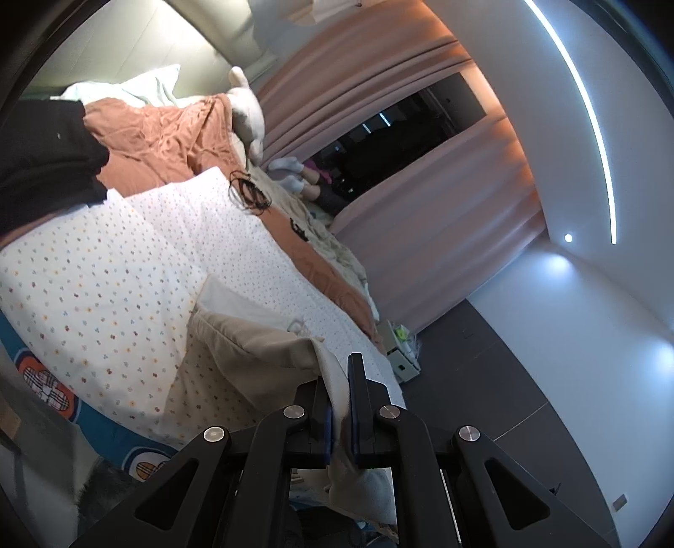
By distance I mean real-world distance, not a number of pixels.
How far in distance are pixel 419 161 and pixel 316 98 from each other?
2.821ft

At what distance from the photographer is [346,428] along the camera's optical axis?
3.23 inches

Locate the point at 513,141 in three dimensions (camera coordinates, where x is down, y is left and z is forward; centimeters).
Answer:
(-128.3, -148.3, 154.8)

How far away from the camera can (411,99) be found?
2124 mm

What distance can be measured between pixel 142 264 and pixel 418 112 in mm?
2650

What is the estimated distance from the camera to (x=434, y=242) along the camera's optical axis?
6.478ft

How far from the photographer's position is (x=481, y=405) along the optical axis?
1532 millimetres

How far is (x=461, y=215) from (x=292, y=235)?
1.501 m

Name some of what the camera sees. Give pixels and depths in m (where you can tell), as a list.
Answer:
- white dotted sheet (127, 270): 0.320 m
- beige garment (252, 341)
- pink curtains (421, 201): 1.813 m
- orange quilt (159, 134): 0.614 m

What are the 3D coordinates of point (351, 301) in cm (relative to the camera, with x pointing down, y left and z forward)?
(4.5, -5.6, 122.8)

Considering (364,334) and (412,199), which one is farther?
(412,199)

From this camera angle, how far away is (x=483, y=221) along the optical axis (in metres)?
1.907

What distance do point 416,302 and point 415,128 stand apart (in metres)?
1.559

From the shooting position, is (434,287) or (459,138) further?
(434,287)

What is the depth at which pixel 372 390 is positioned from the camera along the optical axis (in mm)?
90

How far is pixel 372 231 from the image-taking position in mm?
1899

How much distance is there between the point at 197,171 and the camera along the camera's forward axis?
748 mm

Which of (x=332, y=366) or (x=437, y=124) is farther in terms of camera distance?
(x=437, y=124)
